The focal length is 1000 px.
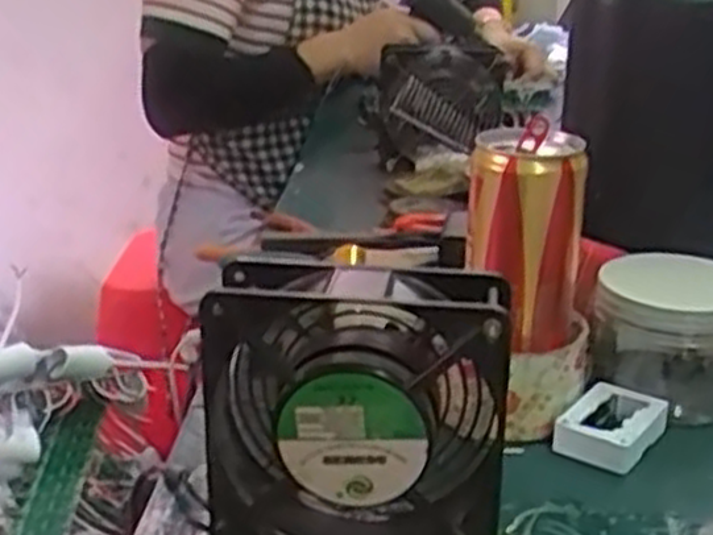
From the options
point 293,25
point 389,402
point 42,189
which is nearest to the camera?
point 389,402

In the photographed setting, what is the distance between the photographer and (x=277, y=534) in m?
0.43

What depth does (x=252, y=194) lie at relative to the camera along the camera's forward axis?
132.0 cm

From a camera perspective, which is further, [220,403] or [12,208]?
[12,208]

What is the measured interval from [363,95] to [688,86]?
68.3cm

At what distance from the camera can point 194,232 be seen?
4.318ft

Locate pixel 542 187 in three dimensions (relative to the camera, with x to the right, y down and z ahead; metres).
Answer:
(0.091, -0.039, 0.489)

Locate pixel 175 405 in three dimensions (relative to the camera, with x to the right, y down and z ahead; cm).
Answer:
(-15.7, 11.9, 86.6)

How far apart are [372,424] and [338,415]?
0.01m

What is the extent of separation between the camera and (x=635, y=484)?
469 millimetres

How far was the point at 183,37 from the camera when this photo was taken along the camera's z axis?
1253mm

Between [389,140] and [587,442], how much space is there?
22.89 inches

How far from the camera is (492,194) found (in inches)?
19.81

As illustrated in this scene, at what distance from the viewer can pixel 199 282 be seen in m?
1.29

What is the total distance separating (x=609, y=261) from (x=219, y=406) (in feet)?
0.83

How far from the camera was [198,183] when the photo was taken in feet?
4.42

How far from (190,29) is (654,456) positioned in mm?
900

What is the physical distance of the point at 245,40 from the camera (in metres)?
1.27

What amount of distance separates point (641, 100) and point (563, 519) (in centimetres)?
39.8

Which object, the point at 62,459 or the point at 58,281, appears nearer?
the point at 62,459

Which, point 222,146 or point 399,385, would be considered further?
point 222,146

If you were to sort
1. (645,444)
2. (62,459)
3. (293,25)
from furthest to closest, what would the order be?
(293,25)
(62,459)
(645,444)

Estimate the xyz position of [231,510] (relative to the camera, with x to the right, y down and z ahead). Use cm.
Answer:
(-5.4, 10.4, 42.6)
